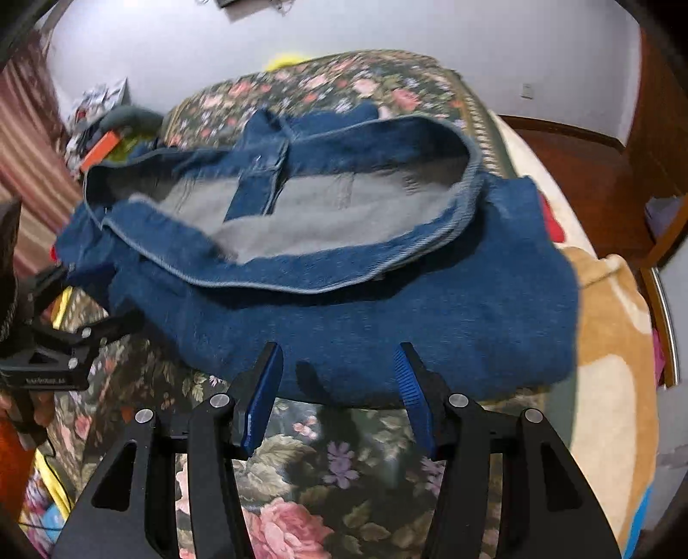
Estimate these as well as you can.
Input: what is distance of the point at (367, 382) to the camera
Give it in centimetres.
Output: 14.6 centimetres.
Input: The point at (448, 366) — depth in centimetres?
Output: 13.0 centimetres.
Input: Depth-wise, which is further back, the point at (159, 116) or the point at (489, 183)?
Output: The point at (159, 116).
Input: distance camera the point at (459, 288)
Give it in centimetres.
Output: 14.6 centimetres.
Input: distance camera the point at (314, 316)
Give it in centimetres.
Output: 16.4 centimetres.
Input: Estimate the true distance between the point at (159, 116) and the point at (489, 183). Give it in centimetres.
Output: 183.5 centimetres.
